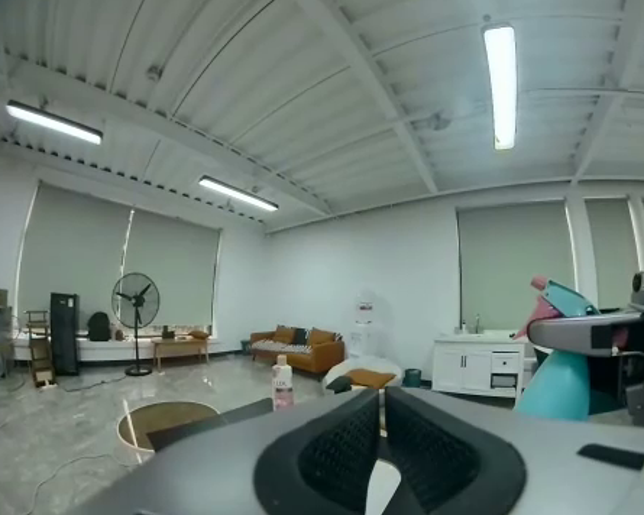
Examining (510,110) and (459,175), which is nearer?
(510,110)

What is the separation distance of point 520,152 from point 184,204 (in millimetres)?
5115

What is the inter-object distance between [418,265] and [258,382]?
9.133 ft

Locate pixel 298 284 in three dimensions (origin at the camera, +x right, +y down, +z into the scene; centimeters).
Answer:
(-44.0, 49.9, 414.9)

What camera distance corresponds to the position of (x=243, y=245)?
4636mm

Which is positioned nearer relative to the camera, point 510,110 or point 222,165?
point 510,110

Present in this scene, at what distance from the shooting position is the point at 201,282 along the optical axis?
13.297ft

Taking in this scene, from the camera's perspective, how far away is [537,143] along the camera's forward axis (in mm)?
1484

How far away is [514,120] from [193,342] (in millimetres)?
4923

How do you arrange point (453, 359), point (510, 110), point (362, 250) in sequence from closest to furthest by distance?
1. point (510, 110)
2. point (453, 359)
3. point (362, 250)

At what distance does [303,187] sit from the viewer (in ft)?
11.054

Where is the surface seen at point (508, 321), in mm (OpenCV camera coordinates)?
(2280, 792, 2001)

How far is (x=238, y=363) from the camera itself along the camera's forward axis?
356.0 centimetres

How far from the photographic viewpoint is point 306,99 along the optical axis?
5.780 feet

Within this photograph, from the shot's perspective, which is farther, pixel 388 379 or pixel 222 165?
pixel 222 165

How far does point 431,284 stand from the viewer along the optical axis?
2.662 meters

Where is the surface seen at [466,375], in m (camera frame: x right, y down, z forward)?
(1.490, 1.270, 1.785)

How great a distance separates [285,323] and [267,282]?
3.332ft

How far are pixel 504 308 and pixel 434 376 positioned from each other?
1.260 meters

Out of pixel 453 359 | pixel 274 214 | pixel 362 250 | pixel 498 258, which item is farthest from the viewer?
pixel 274 214

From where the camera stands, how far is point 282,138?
2.307 meters

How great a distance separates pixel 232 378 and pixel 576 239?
501.8cm

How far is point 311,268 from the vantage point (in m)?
4.018
